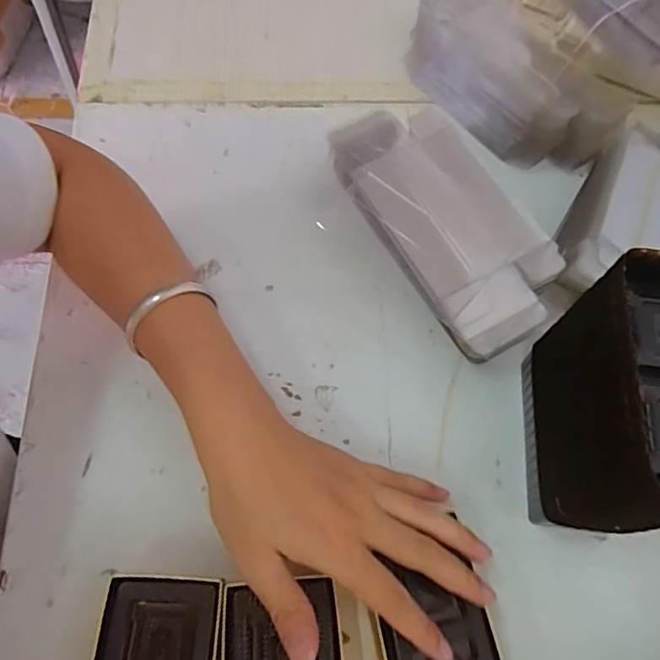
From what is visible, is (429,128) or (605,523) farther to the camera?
(429,128)

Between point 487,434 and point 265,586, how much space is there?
176 mm

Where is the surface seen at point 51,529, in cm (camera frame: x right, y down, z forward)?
(-15.8, 11.4, 30.4)

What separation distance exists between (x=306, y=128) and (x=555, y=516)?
1.145ft

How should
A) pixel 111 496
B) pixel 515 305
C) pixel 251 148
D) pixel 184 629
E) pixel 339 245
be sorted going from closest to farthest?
pixel 184 629 < pixel 111 496 < pixel 515 305 < pixel 339 245 < pixel 251 148

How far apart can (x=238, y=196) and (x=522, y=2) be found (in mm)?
385

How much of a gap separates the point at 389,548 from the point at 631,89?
18.88 inches

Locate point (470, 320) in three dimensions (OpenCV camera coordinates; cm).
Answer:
(9.1, -0.6, 34.4)

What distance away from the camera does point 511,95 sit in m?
0.449

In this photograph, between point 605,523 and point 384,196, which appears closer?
point 605,523

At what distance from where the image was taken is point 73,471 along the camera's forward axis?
318mm

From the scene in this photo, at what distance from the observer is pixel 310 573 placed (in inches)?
10.81

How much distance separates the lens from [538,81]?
0.439 meters

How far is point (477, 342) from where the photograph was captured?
1.119ft

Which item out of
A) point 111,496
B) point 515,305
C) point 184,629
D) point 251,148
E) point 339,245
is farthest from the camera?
point 251,148

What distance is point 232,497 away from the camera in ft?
0.854

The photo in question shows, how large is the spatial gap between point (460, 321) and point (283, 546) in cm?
17.7

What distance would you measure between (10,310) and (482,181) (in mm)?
1173

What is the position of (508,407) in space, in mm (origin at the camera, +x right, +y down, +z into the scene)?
(120, 52, 359)

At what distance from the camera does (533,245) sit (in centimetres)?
35.4

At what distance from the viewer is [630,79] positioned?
1.591 feet

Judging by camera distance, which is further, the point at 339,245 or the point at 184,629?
the point at 339,245

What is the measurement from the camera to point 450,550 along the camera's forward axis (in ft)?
0.897
